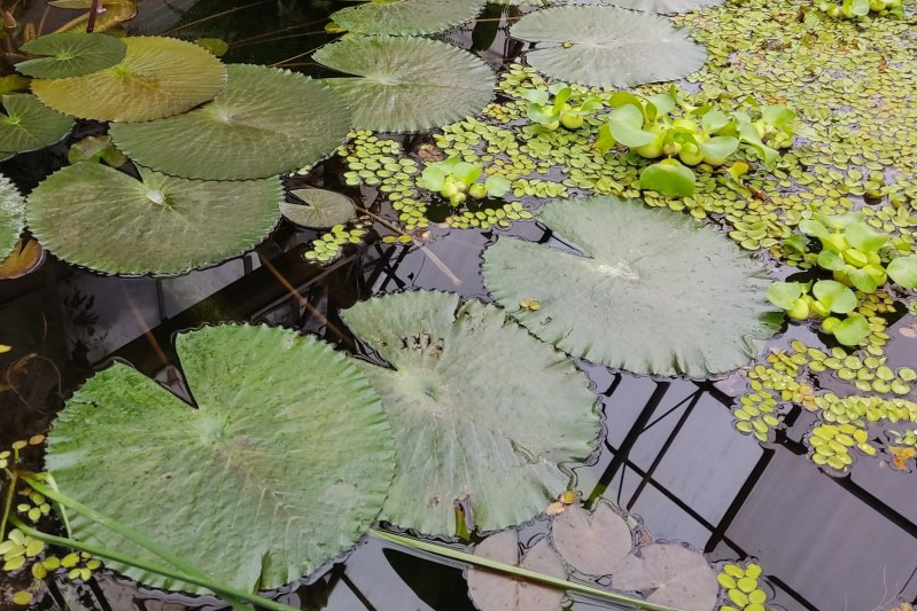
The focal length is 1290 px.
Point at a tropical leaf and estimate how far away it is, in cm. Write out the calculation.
Pixel: (232, 454)
Edge pixels: (47, 460), (394, 452)
Size in pixels = sqrt((394 - 47)^2 + (460 - 452)^2) = 347 px
True size ≈ 31.9 cm
Depth = focal length * true size / size in pixels = 1290 * 31.9 / 347 = 118.6 cm
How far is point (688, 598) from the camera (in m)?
1.12
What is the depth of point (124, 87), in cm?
158.4
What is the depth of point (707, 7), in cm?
188.0
